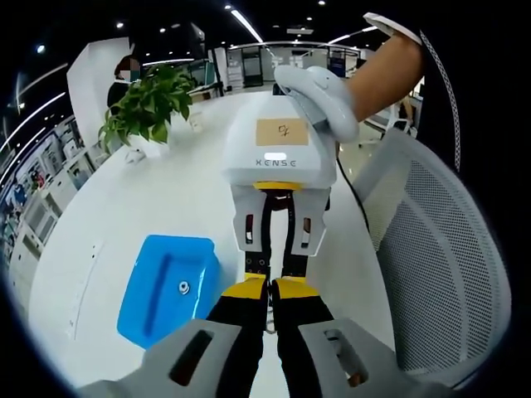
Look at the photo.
[request] how long the tan sticker in real life
Use cm.
[reply] 2.6
[request] How far apart are the tan sticker @ [274, 132] and the blue container @ [174, 286] in real space, point to point (cm)?
[reply] 25.5
[request] Order the tan sticker and the blue container by distance to the camera: which is closest?
[reply] tan sticker
[request] Tell me the distance from the camera to the potted plant. Use cm.
[reply] 39.6
